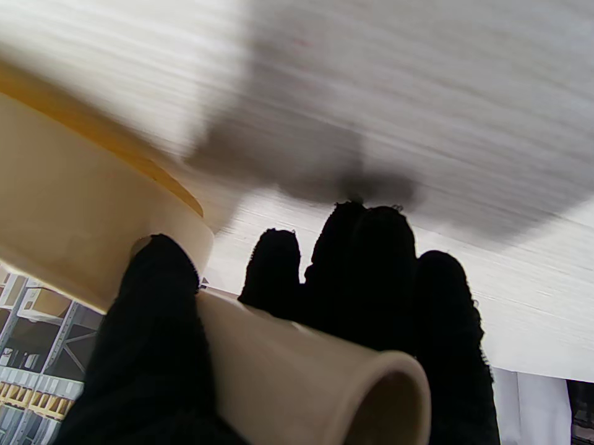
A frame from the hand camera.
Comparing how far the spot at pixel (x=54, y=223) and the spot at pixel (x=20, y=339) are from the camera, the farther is the spot at pixel (x=20, y=339).
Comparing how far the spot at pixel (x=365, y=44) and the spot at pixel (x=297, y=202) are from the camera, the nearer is the spot at pixel (x=365, y=44).
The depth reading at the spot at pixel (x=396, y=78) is 0.066 m.
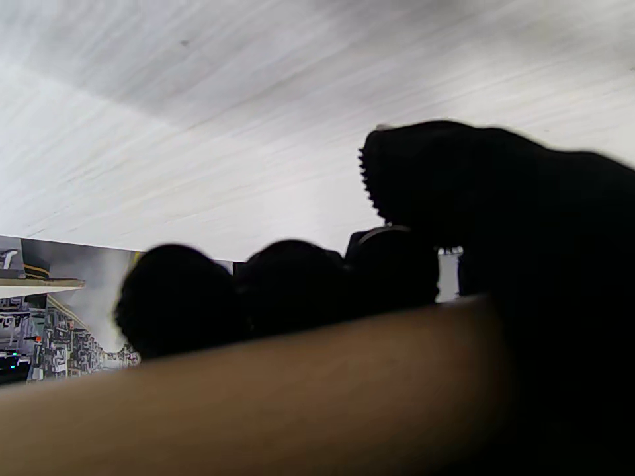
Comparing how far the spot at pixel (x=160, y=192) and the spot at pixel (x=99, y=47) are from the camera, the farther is the spot at pixel (x=160, y=192).
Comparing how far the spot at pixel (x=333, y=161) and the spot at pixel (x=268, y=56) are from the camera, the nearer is the spot at pixel (x=268, y=56).
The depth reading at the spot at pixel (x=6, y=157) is 0.170 m.
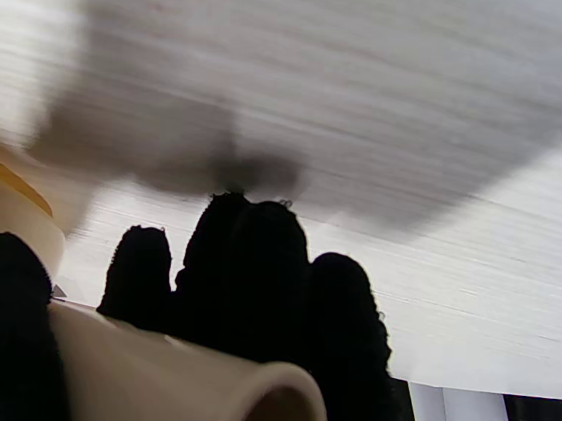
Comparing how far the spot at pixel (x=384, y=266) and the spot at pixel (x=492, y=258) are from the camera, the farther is the spot at pixel (x=384, y=266).
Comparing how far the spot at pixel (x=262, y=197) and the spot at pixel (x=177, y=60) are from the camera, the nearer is the spot at pixel (x=177, y=60).
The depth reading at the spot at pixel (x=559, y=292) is 0.166 m.
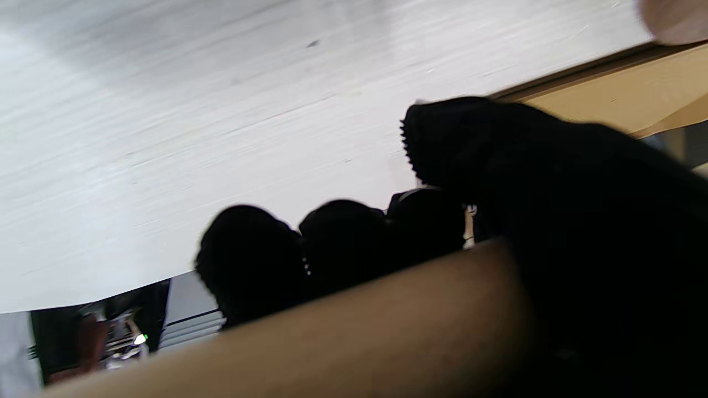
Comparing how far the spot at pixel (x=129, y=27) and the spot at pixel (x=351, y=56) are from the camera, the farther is the spot at pixel (x=351, y=56).
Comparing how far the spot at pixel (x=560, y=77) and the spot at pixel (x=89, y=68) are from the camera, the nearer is the spot at pixel (x=89, y=68).
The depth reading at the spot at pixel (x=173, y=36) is 0.105 m.
